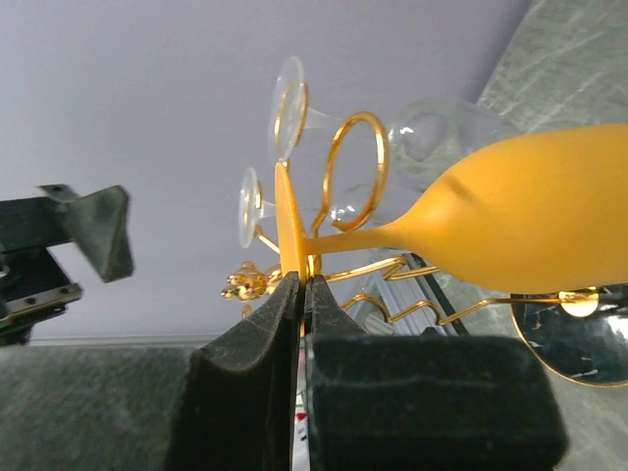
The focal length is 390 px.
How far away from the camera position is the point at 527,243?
0.506 feet

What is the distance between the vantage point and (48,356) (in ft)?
0.108

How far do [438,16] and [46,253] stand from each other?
1.545 feet

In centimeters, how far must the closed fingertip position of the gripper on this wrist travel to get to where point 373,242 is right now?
3.6

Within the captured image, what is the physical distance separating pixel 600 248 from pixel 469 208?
0.055 metres

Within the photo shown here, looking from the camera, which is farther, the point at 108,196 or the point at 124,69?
the point at 124,69

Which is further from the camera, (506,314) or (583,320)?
(506,314)

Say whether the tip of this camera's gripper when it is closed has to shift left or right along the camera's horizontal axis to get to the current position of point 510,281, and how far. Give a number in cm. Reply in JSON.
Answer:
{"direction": "right", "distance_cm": 8.4}

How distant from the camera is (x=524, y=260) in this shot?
157 millimetres

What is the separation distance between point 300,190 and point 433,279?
238 mm

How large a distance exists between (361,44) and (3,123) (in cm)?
41.2

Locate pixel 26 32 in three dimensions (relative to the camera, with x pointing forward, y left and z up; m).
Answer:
(0.371, 0.287, 0.194)

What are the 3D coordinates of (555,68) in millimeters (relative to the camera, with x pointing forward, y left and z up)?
(406, -250, 175)

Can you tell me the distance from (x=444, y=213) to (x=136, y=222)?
49.1 cm

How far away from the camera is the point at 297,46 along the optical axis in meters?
0.442

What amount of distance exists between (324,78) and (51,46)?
290 millimetres

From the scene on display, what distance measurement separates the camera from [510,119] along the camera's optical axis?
0.456m

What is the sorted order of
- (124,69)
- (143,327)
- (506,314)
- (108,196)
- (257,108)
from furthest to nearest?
(143,327)
(257,108)
(506,314)
(124,69)
(108,196)

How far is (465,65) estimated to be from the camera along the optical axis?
0.508 metres

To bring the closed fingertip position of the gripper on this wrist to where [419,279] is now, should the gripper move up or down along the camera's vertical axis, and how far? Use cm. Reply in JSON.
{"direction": "down", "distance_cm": 5.6}

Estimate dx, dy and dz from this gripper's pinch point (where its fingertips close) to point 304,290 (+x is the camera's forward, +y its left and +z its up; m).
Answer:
(-0.026, 0.002, -0.002)

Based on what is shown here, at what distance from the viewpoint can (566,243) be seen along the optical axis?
0.154 m

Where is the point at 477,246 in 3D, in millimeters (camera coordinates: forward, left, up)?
(159, -65, -6)

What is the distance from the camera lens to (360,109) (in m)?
0.514

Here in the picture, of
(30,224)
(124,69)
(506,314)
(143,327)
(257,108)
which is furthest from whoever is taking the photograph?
(143,327)

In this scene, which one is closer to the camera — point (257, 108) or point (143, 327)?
point (257, 108)

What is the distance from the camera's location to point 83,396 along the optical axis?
0.101ft
